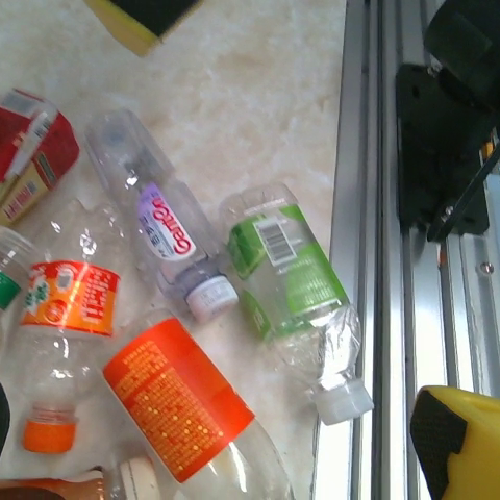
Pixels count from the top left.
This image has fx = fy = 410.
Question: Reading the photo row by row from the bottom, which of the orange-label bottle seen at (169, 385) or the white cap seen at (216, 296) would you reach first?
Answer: The orange-label bottle.

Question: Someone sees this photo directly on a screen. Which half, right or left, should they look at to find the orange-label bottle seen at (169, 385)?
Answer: Left.

